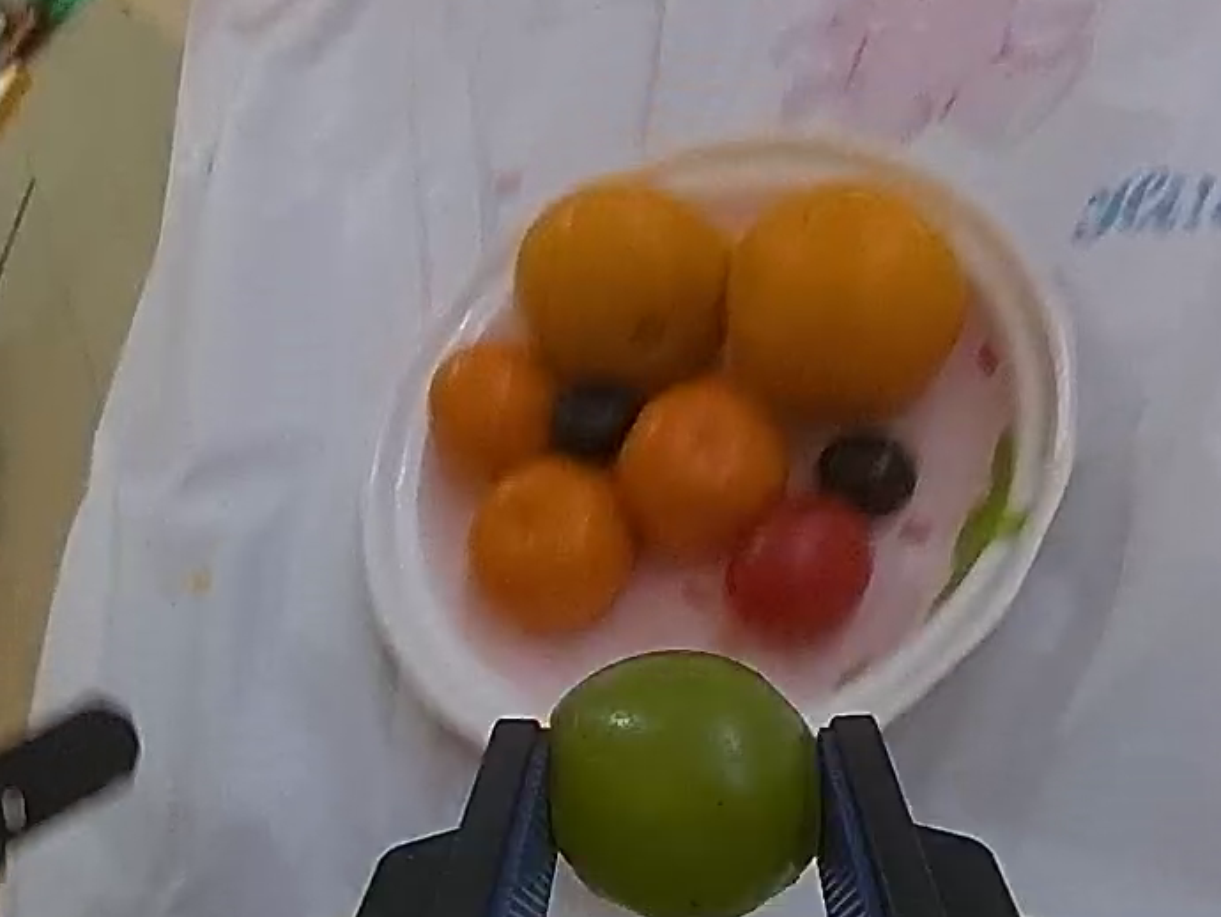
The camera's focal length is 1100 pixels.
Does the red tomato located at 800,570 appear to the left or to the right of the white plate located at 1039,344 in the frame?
left
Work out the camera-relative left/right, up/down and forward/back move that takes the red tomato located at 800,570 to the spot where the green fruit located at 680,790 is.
left 2.7cm, down 1.0cm and back 14.5cm
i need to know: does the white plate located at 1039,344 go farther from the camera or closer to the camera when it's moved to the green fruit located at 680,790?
closer
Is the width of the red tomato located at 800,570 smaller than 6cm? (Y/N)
Y
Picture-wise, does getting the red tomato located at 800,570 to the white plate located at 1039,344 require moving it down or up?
up
